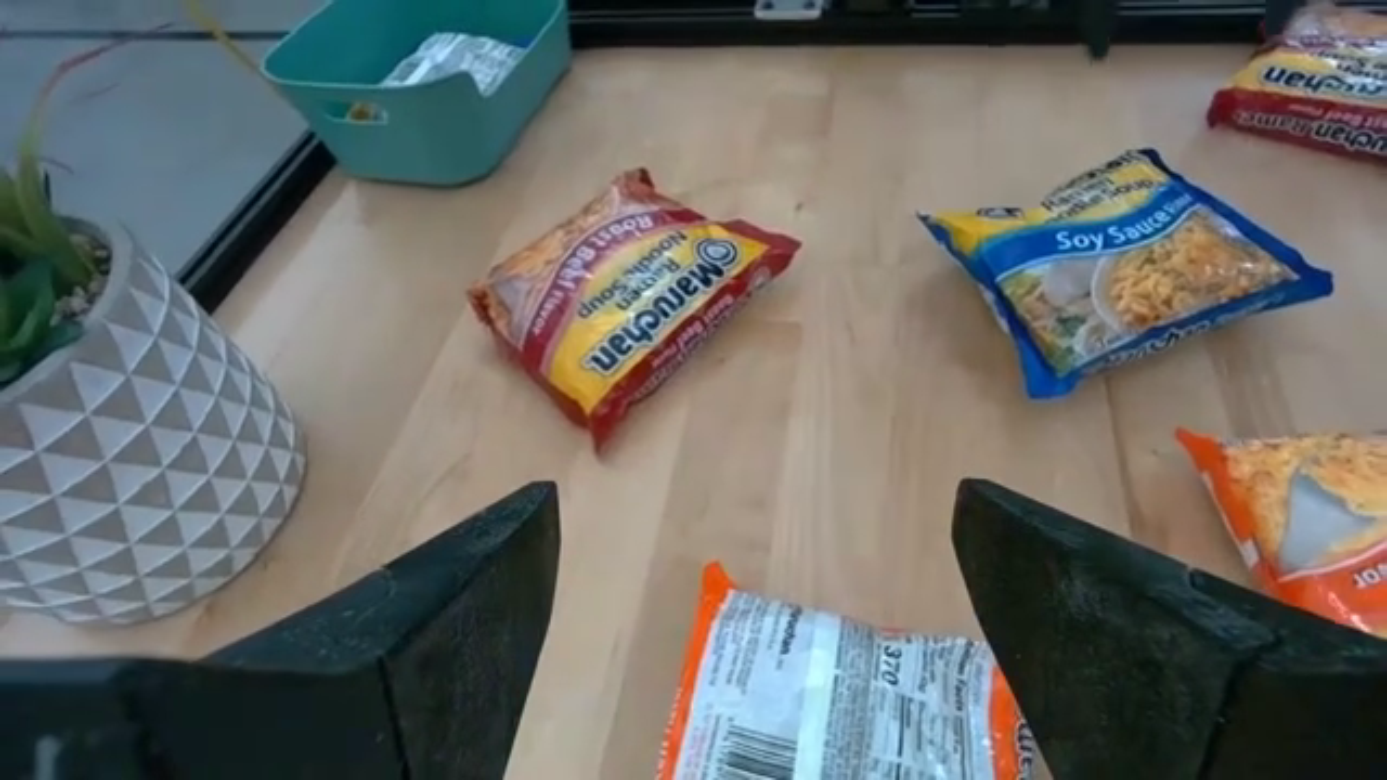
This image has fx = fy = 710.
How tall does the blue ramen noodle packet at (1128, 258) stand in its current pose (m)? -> It's 0.044 m tall.
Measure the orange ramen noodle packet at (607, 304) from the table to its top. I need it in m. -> It's 0.045 m tall.
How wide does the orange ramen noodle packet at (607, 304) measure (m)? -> Something like 0.118 m.
